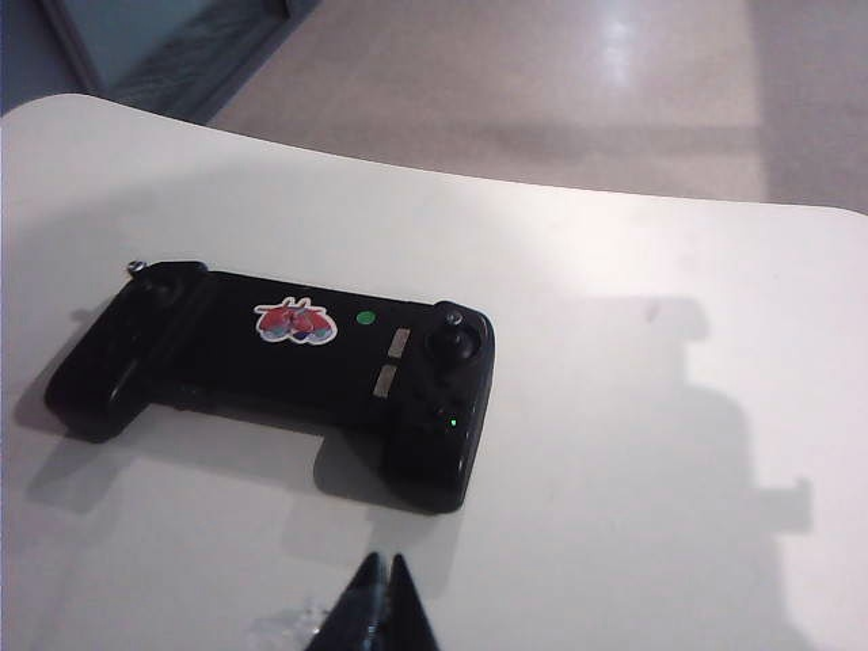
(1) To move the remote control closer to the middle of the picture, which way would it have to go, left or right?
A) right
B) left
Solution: A
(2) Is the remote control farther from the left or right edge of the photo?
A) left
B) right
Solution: B
